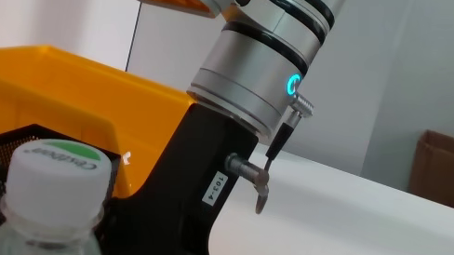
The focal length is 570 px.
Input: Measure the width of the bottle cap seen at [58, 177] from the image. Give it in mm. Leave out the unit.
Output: 31
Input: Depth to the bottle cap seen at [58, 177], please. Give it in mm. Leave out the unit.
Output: 180
